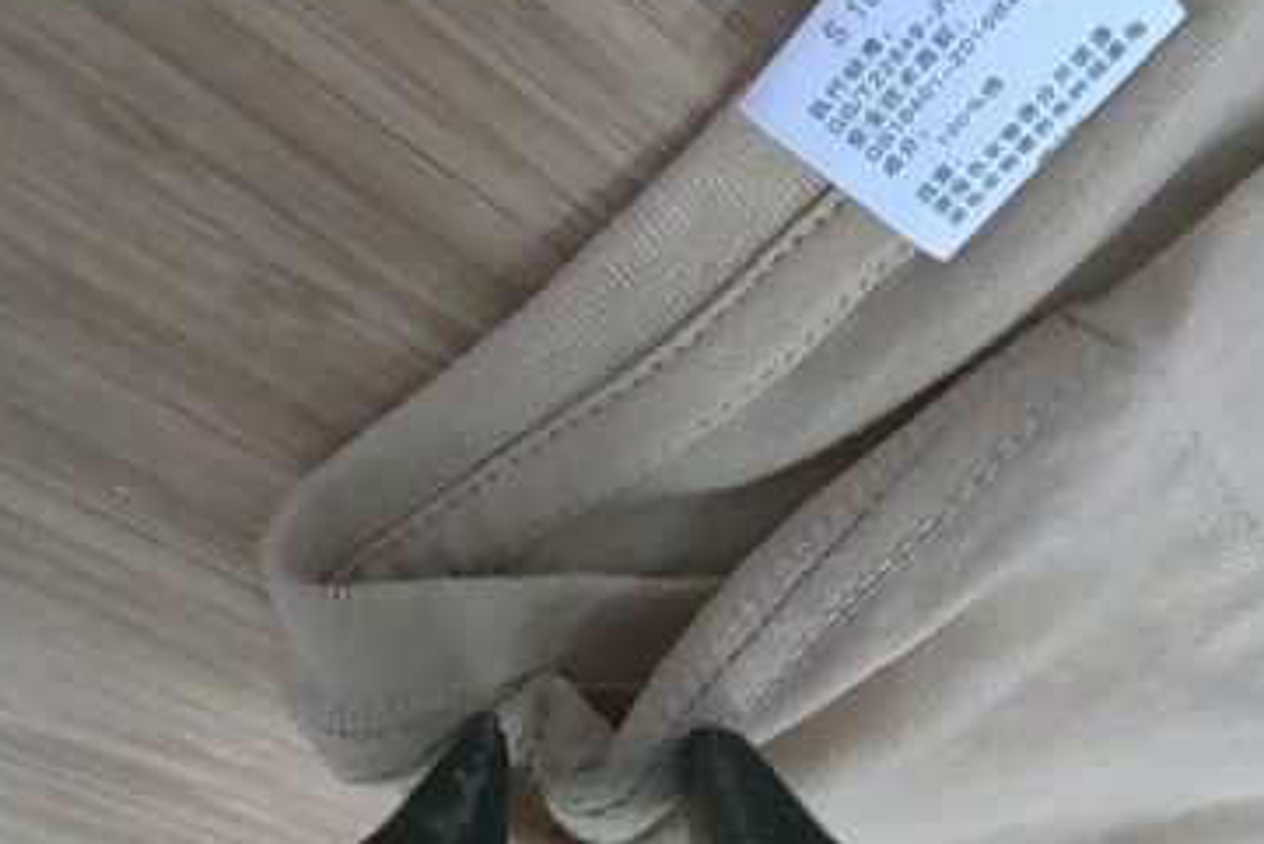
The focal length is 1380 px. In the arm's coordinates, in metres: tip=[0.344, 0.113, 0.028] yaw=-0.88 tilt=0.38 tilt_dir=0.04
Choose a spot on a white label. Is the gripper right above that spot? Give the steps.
White label: pixel (996, 8)
Where the gripper would land: (596, 720)
Gap right in the picture: about 0.038 m
Gap up in the picture: about 0.072 m
Picture right, in the arm's axes = (cos(yaw), sin(yaw)) = (cos(-0.88), sin(-0.88)) = (0.637, -0.771)
Picture up, in the arm's axes = (-sin(yaw), cos(yaw)) = (0.771, 0.637)
Move = gap right * picture right + gap up * picture up = 0.038 * (0.637, -0.771) + 0.072 * (0.771, 0.637) = (0.080, 0.017) m
Goal = tip + move = (0.344, 0.113) + (0.080, 0.017) = (0.424, 0.130) m
Length of the move = sqrt(0.080^2 + 0.017^2) = 0.082 m
Lined up (within 0.02 m)? 0.082 >= 0.02, so no
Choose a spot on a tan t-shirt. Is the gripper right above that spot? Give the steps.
Tan t-shirt: pixel (1230, 555)
Where the gripper would land: (596, 720)
Gap right in the picture: about 0.081 m
Gap up in the picture: about 0.007 m
Picture right, in the arm's axes = (cos(yaw), sin(yaw)) = (cos(-0.88), sin(-0.88)) = (0.637, -0.771)
Picture up, in the arm's axes = (-sin(yaw), cos(yaw)) = (0.771, 0.637)
Move = gap right * picture right + gap up * picture up = 0.081 * (0.637, -0.771) + 0.007 * (0.771, 0.637) = (0.057, -0.058) m
Goal = tip + move = (0.344, 0.113) + (0.057, -0.058) = (0.401, 0.055) m
Length of the move = sqrt(0.057^2 + (-0.058)^2) = 0.081 m
Lined up (within 0.02 m)? 0.081 >= 0.02, so no
